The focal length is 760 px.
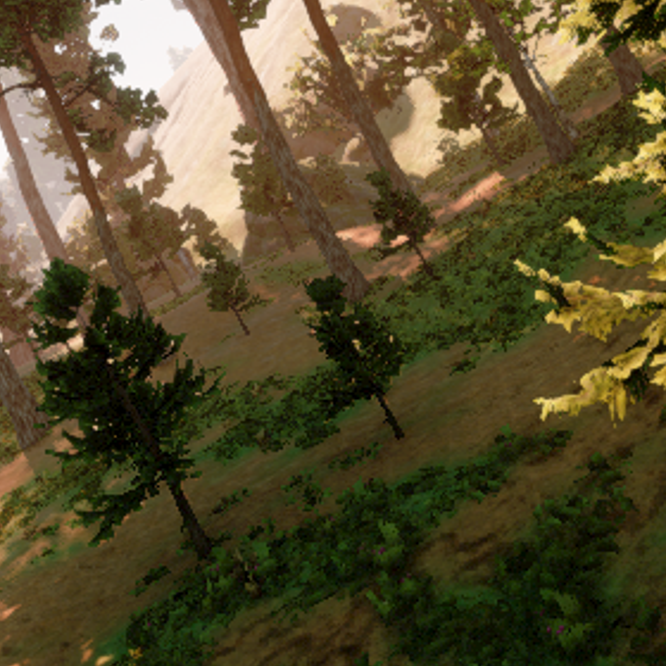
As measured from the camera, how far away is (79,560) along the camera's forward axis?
60.9 feet

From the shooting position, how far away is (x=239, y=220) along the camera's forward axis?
51743mm

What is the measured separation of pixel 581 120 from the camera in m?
29.9

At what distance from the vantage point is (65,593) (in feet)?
55.2

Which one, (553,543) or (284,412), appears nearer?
(553,543)

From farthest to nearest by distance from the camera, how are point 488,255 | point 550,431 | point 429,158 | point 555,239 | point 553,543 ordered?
point 429,158 → point 488,255 → point 555,239 → point 550,431 → point 553,543

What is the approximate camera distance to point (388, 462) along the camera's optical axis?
50.9ft

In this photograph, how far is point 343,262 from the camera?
2581 cm

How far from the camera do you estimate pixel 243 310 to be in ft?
101

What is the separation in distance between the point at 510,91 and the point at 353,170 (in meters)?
9.55

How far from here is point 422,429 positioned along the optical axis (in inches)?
639

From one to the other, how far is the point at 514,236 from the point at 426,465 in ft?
32.9

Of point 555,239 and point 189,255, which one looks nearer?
point 555,239

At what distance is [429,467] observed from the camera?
13.9 meters

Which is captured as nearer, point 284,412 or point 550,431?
point 550,431

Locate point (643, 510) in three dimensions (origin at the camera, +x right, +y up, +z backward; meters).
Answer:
(3.63, -1.95, -9.83)

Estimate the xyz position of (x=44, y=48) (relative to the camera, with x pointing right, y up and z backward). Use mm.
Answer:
(-19133, 18804, -46649)

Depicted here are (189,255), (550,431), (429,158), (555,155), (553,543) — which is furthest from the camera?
(189,255)

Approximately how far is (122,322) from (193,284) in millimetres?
27271

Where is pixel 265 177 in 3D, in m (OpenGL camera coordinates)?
(-3.05, 7.11, -33.25)

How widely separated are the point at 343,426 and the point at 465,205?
13492 millimetres

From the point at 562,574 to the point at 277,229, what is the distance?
29530mm

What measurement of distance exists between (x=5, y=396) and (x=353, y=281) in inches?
530
